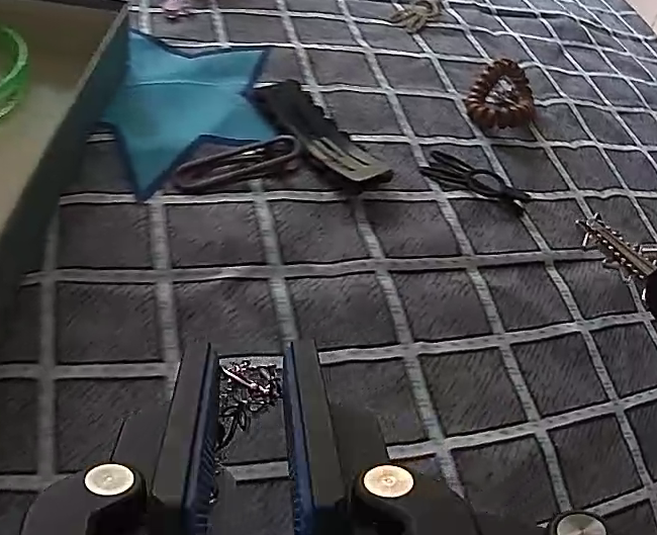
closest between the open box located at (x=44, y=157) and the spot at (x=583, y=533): spot at (x=583, y=533)
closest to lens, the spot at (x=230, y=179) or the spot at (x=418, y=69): spot at (x=230, y=179)
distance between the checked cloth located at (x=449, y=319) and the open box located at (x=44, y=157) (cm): 16.6
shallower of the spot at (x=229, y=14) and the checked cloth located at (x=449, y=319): checked cloth located at (x=449, y=319)
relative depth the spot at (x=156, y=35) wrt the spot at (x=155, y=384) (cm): 11.8
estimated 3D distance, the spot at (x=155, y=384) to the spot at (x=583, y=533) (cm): 15.7
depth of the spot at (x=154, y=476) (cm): 8.1
